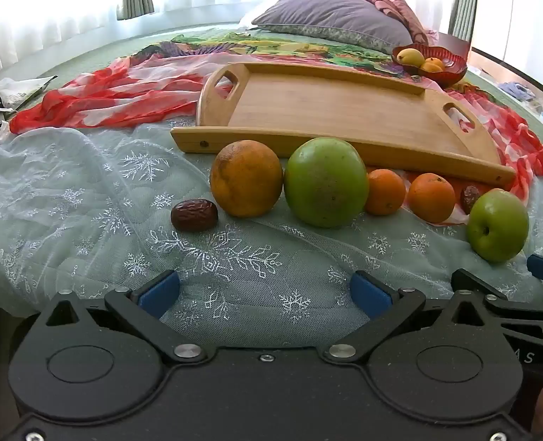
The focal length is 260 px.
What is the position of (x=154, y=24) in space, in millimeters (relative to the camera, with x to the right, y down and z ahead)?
(-802, -1335, 1299)

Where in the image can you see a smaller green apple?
(497, 231)

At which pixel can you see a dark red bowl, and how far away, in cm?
(444, 64), 50.4 cm

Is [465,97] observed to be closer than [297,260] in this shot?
No

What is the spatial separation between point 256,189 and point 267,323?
0.08 meters

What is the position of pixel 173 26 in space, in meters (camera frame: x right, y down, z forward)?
(-0.664, -1.307, 1.332)

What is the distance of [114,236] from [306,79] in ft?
1.16

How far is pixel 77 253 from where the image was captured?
0.15 meters

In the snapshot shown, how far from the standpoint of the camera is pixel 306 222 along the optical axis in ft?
0.55

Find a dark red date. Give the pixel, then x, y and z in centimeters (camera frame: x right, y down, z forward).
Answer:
(194, 219), at (-4.7, 0.0, 15.9)

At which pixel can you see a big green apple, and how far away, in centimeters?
(326, 181), 14.8 centimeters

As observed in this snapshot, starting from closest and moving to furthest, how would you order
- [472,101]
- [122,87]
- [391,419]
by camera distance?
1. [391,419]
2. [122,87]
3. [472,101]

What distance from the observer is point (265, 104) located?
0.29 m

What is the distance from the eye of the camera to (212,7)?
124.7 cm

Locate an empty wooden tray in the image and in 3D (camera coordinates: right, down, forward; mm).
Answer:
[324, 105], at (66, -142, 299)

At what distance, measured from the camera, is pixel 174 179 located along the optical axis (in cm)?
20.1

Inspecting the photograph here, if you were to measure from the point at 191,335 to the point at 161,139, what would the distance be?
200 millimetres

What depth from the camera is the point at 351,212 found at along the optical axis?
159 mm

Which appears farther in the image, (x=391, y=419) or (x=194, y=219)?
(x=194, y=219)

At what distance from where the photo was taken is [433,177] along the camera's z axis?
0.17 m

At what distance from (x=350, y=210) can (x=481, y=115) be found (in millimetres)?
461

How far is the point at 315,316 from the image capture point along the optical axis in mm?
131
